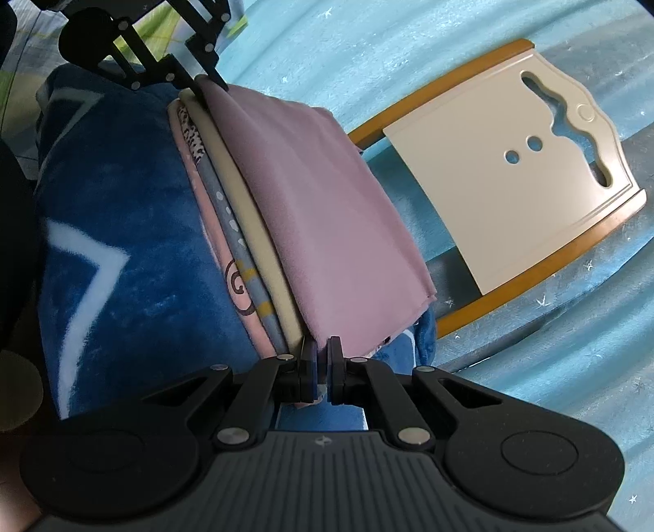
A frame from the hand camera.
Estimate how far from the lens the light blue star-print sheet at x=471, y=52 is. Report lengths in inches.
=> 22.8
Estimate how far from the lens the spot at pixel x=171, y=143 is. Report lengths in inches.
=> 8.1
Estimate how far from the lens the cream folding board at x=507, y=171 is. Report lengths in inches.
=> 25.1
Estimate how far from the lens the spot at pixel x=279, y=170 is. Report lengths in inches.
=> 7.4
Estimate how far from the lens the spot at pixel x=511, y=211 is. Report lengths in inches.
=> 25.9
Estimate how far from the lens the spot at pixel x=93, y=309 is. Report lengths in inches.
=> 4.5
